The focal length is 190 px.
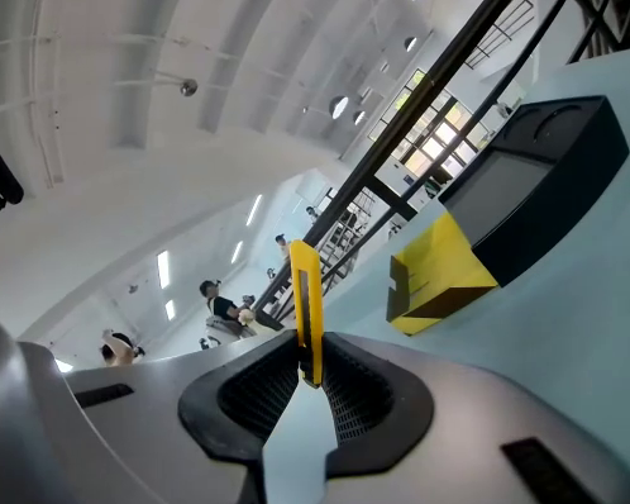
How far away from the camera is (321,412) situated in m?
0.336

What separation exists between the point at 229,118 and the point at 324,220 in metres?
3.561

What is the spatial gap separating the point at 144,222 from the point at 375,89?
6.602 metres

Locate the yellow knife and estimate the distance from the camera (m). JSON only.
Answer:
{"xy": [304, 304], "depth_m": 0.101}

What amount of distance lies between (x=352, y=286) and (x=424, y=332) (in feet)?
1.440

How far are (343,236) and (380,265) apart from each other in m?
3.265

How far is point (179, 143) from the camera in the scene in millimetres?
2291

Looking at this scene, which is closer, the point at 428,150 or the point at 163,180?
the point at 163,180

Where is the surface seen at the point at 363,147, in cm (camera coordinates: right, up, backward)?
(175.6, 367.9, -612.0)

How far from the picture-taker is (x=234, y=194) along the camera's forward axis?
2.488 metres

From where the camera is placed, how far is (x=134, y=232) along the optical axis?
4.484 feet

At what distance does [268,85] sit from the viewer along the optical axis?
293.8 centimetres

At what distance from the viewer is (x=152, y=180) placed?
1728mm

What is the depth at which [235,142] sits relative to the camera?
3219 millimetres

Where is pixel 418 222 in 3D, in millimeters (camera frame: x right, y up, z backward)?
(323, 90, -554)

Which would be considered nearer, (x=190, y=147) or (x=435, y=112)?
(x=190, y=147)

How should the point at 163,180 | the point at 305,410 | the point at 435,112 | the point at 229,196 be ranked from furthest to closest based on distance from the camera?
the point at 435,112
the point at 229,196
the point at 163,180
the point at 305,410

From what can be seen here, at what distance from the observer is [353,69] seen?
3816 millimetres
